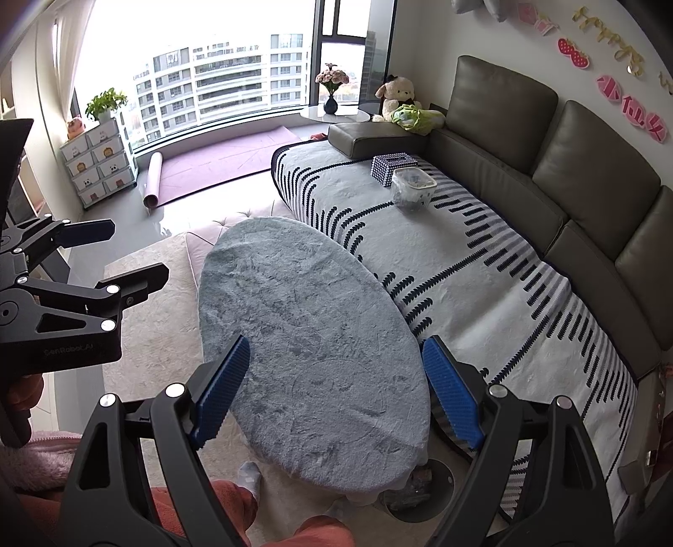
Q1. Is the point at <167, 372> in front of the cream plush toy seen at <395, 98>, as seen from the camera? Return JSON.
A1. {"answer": true}

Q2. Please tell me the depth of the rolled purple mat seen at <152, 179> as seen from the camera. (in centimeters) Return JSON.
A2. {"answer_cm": 170}

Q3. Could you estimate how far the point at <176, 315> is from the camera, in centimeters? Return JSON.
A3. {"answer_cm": 109}

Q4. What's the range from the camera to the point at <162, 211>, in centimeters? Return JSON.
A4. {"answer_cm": 162}

